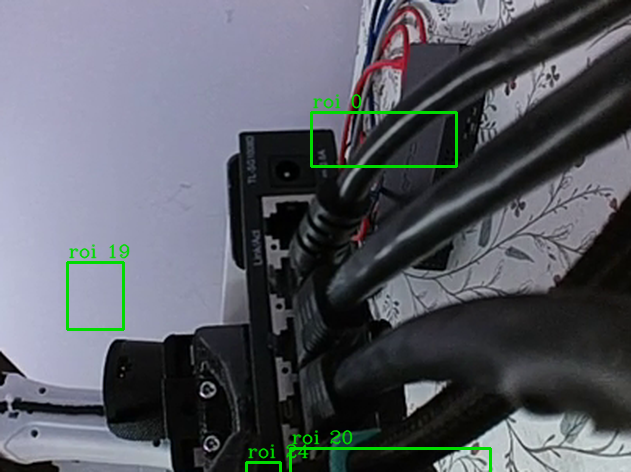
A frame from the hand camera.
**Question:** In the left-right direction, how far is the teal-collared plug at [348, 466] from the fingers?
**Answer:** Right: 0.3cm.

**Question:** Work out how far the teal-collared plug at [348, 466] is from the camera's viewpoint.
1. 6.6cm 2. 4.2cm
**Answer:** 1

